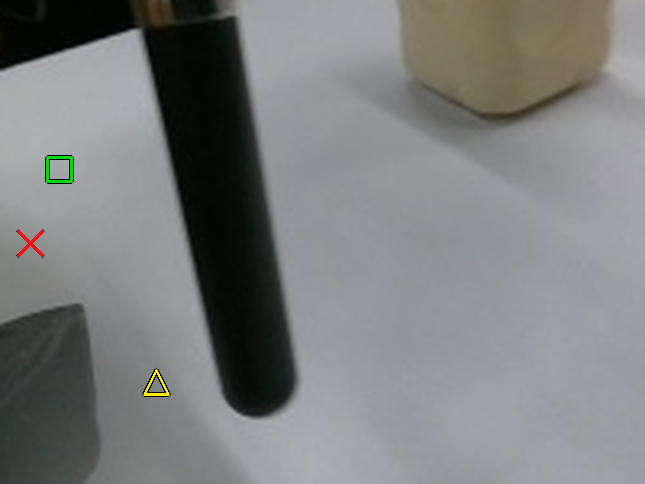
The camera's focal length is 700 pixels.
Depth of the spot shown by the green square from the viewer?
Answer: ~14.1in.
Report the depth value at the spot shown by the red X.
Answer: ~12.2in.
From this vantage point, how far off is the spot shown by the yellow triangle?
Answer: ~9.1in.
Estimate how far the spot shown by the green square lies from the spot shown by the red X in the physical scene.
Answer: ~2.4in.
